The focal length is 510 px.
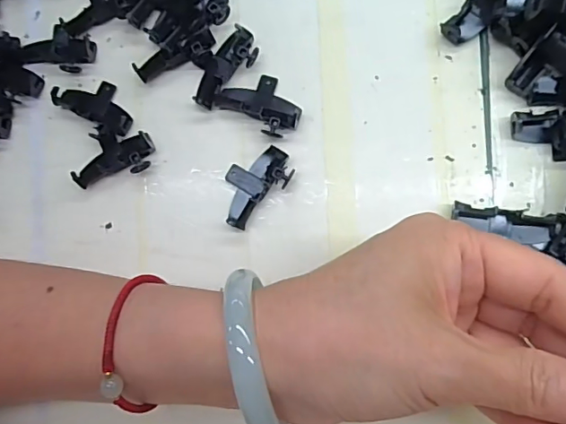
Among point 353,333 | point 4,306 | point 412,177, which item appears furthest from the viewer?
point 412,177

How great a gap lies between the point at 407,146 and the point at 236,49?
92 millimetres

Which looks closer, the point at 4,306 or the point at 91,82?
the point at 4,306

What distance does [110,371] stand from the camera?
175mm

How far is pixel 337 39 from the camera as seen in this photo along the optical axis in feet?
0.804

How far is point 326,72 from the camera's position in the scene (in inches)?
9.64

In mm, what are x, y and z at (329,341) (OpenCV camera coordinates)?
(14, 39, 155)

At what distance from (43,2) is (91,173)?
9.8 cm

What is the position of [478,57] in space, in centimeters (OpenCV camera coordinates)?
(9.0, -7.1, 23.7)

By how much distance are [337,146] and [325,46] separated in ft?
0.163

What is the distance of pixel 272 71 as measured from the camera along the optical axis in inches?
9.74

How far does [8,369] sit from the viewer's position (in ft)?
0.604

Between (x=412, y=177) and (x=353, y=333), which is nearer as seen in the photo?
(x=353, y=333)

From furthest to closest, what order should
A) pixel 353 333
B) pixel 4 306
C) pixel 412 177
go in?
pixel 412 177 → pixel 4 306 → pixel 353 333

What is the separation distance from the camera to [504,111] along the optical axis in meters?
0.233

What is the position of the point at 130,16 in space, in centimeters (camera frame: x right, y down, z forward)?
(-7.5, -9.6, 24.6)

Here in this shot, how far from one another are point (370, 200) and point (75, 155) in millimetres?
150

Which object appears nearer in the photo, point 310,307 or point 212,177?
point 310,307

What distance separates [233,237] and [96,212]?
2.83 inches

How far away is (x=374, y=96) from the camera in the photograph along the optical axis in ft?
0.792

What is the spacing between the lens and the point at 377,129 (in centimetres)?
24.0

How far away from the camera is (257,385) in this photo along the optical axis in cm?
16.0

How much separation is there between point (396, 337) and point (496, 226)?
0.329 feet
